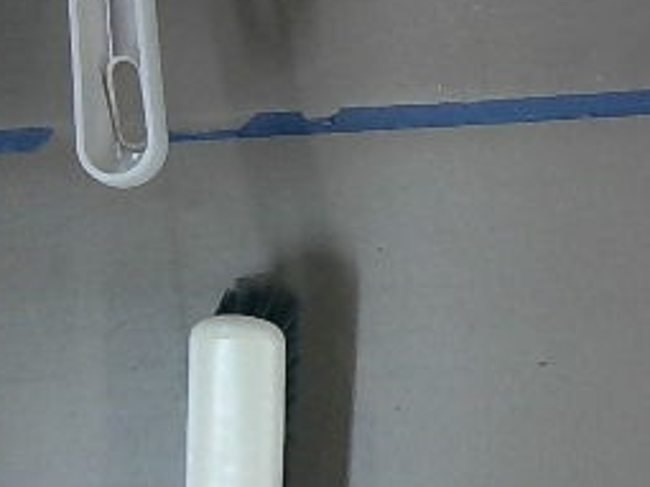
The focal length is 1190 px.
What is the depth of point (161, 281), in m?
0.521
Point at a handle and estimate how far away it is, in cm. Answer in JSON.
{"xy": [118, 95], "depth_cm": 43.5}
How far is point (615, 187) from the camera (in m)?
0.496
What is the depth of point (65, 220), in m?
0.521
